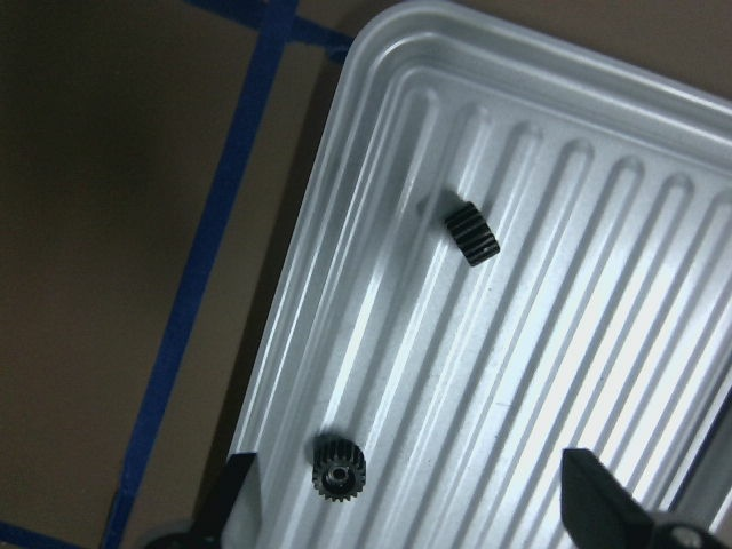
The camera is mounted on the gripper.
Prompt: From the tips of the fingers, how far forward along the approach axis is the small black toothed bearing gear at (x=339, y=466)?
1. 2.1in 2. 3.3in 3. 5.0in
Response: 1

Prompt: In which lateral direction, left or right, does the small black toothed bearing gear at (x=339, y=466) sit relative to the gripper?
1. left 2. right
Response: 1

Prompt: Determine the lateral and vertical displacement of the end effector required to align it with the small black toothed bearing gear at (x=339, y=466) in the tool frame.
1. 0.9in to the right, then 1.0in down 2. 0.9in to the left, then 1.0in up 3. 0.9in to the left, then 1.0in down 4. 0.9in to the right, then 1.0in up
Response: 3

